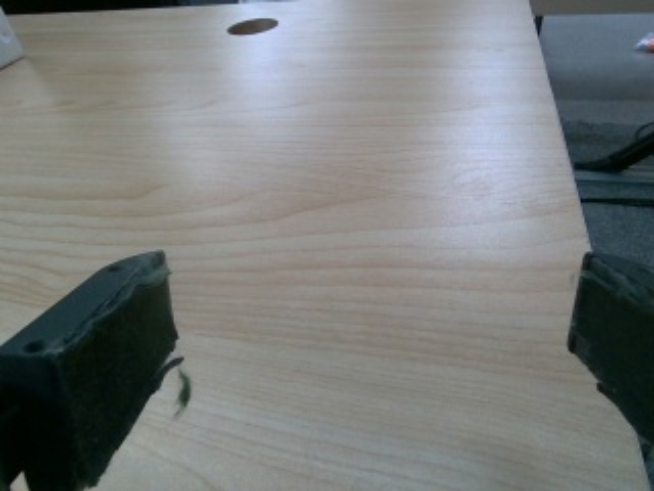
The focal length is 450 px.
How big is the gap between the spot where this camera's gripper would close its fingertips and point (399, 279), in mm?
60

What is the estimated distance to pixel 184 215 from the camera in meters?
0.214

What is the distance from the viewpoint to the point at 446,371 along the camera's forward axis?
0.139m

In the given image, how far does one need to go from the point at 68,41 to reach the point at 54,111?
18.3 centimetres

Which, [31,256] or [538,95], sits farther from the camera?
[538,95]

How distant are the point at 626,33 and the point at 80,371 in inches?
96.07

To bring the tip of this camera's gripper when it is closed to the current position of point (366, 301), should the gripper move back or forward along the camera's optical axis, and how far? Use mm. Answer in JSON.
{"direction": "forward", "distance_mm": 51}

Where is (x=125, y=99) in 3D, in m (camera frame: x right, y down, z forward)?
(-0.148, -0.108, 0.328)

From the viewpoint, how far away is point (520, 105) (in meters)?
0.257

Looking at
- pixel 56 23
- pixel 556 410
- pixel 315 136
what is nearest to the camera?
pixel 556 410

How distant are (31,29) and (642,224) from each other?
129.5cm

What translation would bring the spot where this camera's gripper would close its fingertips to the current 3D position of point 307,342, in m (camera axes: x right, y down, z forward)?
(-0.017, 0.027, 0.041)

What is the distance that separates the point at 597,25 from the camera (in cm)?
199.6

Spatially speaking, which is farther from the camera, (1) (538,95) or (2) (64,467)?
(1) (538,95)

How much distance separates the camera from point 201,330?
0.162 m

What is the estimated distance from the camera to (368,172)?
223mm

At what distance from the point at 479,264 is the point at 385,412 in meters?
0.070

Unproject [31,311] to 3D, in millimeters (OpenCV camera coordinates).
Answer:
(-118, 27, 178)

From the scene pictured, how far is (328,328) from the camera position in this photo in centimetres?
15.6

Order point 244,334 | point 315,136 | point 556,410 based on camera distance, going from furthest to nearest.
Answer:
point 315,136, point 244,334, point 556,410

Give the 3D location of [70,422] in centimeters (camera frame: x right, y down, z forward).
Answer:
(-3.5, 2.4, 6.1)

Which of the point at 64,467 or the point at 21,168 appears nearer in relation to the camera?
the point at 64,467

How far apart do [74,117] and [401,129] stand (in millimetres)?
231

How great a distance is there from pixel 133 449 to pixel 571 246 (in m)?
0.169

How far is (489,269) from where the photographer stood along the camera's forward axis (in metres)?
0.168

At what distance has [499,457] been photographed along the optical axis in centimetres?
11.9

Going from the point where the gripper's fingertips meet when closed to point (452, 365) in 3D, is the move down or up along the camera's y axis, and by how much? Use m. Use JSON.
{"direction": "down", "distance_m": 0.032}
